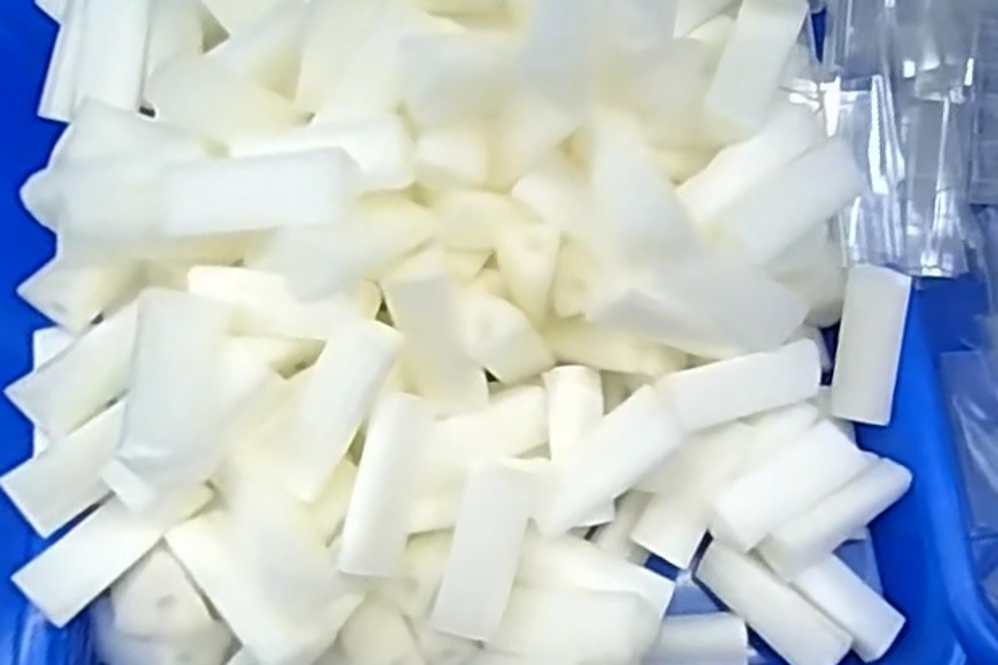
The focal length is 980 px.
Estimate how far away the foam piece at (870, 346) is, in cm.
29.1
